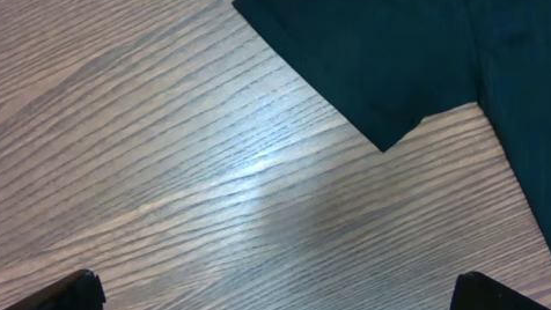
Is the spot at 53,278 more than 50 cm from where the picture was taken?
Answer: no
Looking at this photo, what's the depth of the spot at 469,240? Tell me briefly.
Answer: 26.7 cm or so.
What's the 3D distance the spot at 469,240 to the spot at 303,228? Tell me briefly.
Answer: That's roughly 11.8 cm.
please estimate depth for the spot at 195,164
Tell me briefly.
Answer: It's about 28.3 cm away.
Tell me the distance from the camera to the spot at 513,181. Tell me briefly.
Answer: The camera is 26.5 cm from the spot at 513,181.
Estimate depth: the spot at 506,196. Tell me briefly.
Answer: 26.5 cm from the camera.
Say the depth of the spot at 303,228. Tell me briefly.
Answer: Around 27.6 cm.
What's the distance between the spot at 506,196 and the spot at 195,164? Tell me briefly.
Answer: It comes to 22.7 cm.
